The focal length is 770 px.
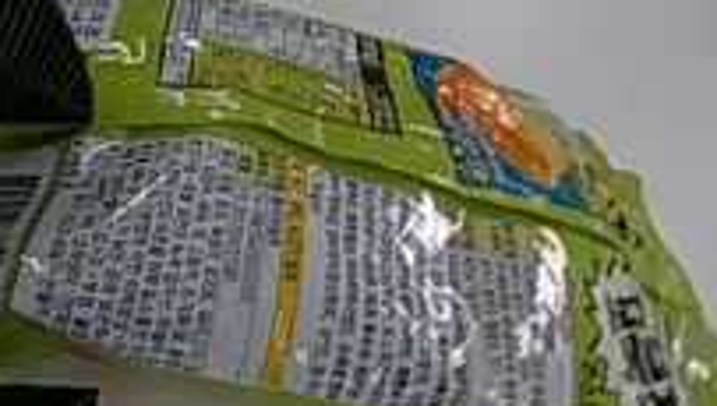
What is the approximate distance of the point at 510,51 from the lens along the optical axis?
376mm

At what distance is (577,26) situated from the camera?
41.5cm

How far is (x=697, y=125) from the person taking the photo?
15.80 inches

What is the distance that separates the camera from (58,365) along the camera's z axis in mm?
197

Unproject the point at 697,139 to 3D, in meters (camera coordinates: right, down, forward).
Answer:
(0.172, -0.032, 0.393)

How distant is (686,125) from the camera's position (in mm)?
397

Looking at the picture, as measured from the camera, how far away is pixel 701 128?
0.399 meters

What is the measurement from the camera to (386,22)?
13.83 inches

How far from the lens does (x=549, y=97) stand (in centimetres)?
36.4

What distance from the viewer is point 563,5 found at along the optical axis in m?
0.422
